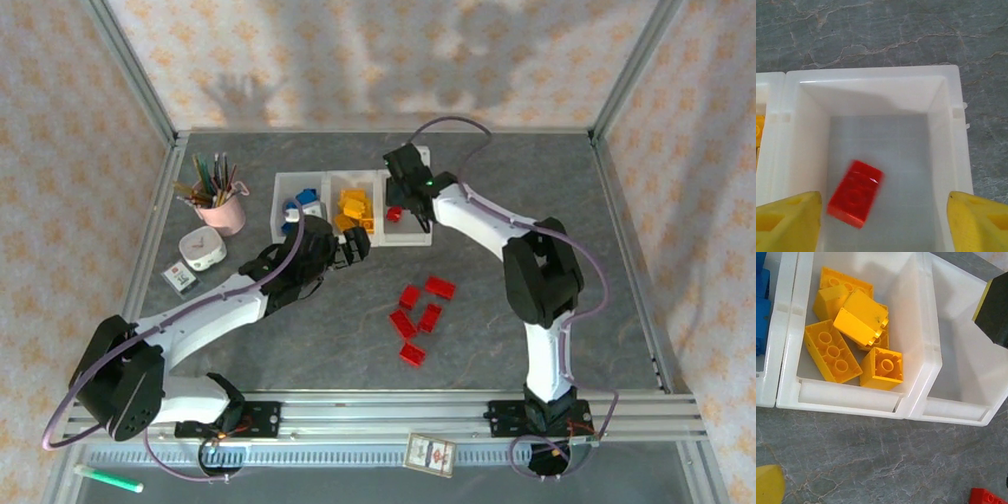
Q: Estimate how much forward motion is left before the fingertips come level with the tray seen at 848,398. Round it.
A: 4 inches in the pointing direction.
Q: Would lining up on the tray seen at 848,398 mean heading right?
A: No
